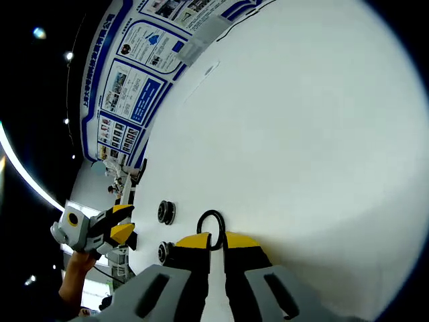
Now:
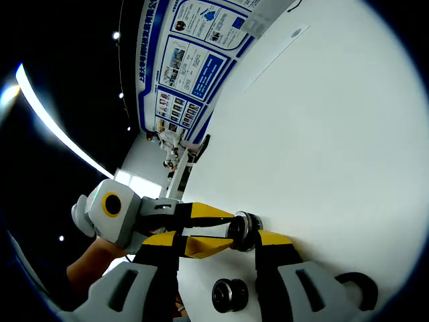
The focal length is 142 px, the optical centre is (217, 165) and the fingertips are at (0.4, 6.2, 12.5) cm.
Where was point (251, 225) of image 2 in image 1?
[168, 207]
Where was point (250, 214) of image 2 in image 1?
[169, 202]
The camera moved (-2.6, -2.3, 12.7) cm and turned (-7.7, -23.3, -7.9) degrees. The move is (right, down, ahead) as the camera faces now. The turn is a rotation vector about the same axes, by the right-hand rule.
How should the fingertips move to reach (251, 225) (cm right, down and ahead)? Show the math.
Same point in image 1: (168, 207)
Lens distortion: small
With the camera's turn undone = (168, 207) rotated by (7.7, 23.3, 7.9) degrees = (224, 182)
Disparity in y = 182 − 225 = -43 px
Pixels from centre = 182 − 165 = 17 px
Depth = (focal length × move down − pixels from centre × move ahead) ÷ disparity = (142 × (-2.3) − 17 × 12.7) ÷ (-43) = (-326.6 − 215.9) ÷ (-43) = -542.5 ÷ (-43) = 12.6 cm
Right of the camera ≈ 3.4 cm
Down from the camera ≈ 5.8 cm
From the fingertips = (right, down, depth) − fingertips = (3.4, 5.8, 12.6) − (0.4, 6.2, 12.5) = (3.0, -0.4, 0.1) cm
Between the fingers? maybe
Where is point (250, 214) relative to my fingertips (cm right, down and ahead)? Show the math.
Same point in image 1: (169, 202)
Lens distortion: small
With the camera's turn undone = (169, 202) rotated by (7.7, 23.3, 7.9) degrees = (226, 178)
Disparity in y = 178 − 214 = -36 px
Pixels from centre = 178 − 165 = 13 px
Depth = (focal length × move down − pixels from centre × move ahead) ÷ disparity = (142 × (-2.3) − 13 × 12.7) ÷ (-36) = (-326.6 − 165.1) ÷ (-36) = -491.7 ÷ (-36) = 13.7 cm
Right of the camera ≈ 3.4 cm
Down from the camera ≈ 5.0 cm
From the fingertips = (right, down, depth) − fingertips = (3.4, 5.0, 13.7) − (0.4, 6.2, 12.5) = (3.0, -1.2, 1.2) cm
Between the fingers? maybe
